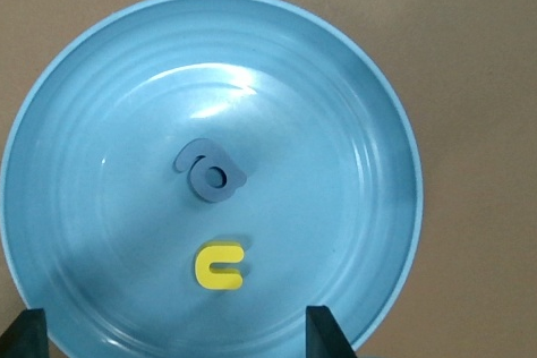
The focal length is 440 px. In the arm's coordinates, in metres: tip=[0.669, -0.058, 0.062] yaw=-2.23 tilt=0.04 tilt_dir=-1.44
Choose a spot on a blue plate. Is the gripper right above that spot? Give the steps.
Blue plate: at (107, 226)
Going straight down, the gripper lands at: (181, 259)
Error right in the image ~ -0.038 m
Error up in the image ~ 0.019 m
Image right, in the arm's axes = (cos(yaw), sin(yaw)) = (cos(-2.23), sin(-2.23)) = (-0.612, -0.790)
Image up, in the arm's axes = (-sin(yaw), cos(yaw)) = (0.790, -0.612)
Move = error right * image right + error up * image up = -0.038 * (-0.612, -0.790) + 0.019 * (0.790, -0.612) = (0.038, 0.018) m
Goal = tip + move = (0.669, -0.058) + (0.038, 0.018) = (0.707, -0.040) m
Distance to move = sqrt(0.038**2 + 0.018**2) = 0.042 m
Lined up (within 0.02 m)? 0.042 >= 0.02, so no
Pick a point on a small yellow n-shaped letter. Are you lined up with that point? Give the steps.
Small yellow n-shaped letter: at (218, 250)
Going straight down, the gripper lands at: (181, 259)
Error right in the image ~ 0.019 m
Error up in the image ~ 0.007 m
Image right, in the arm's axes = (cos(yaw), sin(yaw)) = (cos(-2.23), sin(-2.23)) = (-0.612, -0.790)
Image up, in the arm's axes = (-sin(yaw), cos(yaw)) = (0.790, -0.612)
Move = error right * image right + error up * image up = 0.019 * (-0.612, -0.790) + 0.007 * (0.790, -0.612) = (-0.006, -0.019) m
Goal = tip + move = (0.669, -0.058) + (-0.006, -0.019) = (0.663, -0.077) m
Distance to move = sqrt((-0.006)**2 + (-0.019)**2) = 0.01992 m
Lined up (within 0.02 m)? 0.01992 < 0.02, so yes
